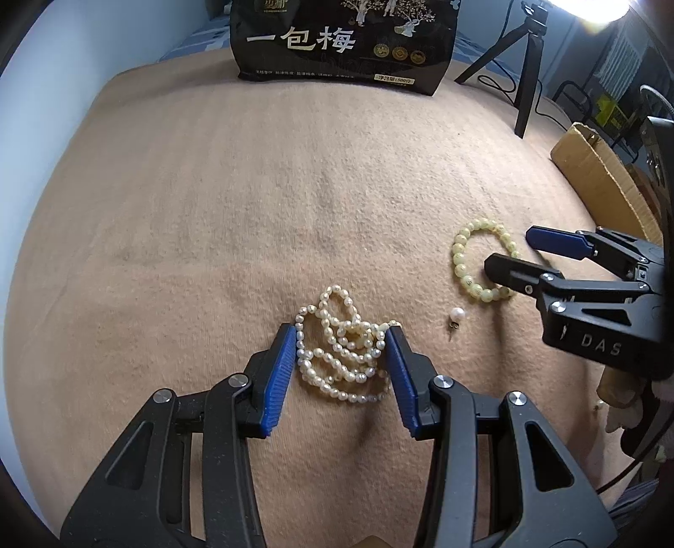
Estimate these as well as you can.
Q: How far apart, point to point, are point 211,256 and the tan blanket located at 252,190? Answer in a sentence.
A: I get 50 mm.
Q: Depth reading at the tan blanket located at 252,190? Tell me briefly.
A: About 152 mm from the camera.
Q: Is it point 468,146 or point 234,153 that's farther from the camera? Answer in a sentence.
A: Point 468,146, it's more distant.
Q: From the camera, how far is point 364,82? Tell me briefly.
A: Close to 235 mm.
